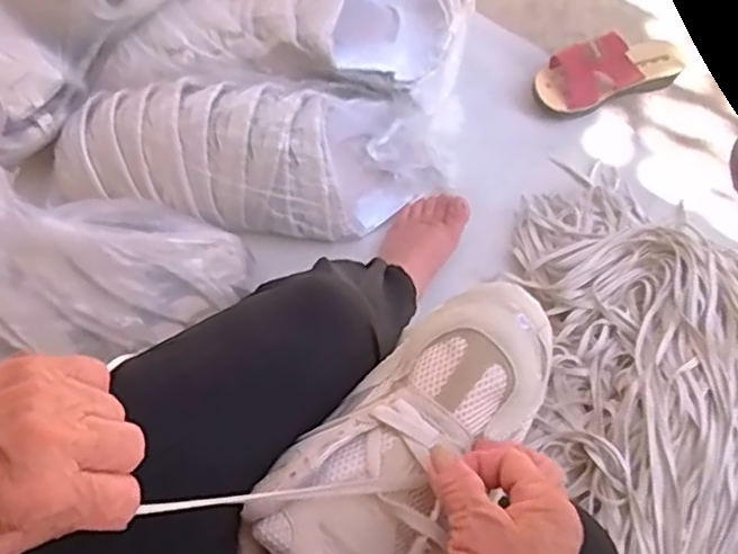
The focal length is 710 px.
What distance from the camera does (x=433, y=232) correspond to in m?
0.830

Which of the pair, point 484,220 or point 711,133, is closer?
point 484,220

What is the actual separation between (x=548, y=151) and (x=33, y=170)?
2.147 ft

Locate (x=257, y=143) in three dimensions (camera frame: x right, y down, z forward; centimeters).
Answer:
(-12.0, -14.3, 75.8)

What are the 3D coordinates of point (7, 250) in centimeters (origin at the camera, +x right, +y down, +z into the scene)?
(-34.0, -2.5, 66.4)

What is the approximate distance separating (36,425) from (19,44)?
624mm

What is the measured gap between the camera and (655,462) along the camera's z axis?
0.728 m

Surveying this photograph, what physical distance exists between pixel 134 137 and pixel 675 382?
2.090 ft

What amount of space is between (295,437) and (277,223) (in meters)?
0.452

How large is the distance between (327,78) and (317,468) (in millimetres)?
531

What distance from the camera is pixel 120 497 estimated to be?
0.946 feet

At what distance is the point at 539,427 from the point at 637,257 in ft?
0.752

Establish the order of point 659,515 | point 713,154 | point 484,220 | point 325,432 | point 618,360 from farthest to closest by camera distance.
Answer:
1. point 713,154
2. point 484,220
3. point 618,360
4. point 659,515
5. point 325,432

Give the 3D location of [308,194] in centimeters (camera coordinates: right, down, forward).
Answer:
(-6.8, -9.3, 79.7)

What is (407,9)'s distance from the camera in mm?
841

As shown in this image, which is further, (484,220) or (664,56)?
(664,56)

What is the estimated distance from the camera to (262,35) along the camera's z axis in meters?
0.809

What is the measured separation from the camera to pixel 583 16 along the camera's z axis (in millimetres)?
1068

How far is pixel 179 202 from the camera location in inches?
30.54

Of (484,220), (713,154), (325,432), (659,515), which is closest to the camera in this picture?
(325,432)

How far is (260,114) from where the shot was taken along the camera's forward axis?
757mm

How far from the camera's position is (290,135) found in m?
0.764

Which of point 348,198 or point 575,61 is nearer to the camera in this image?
point 348,198
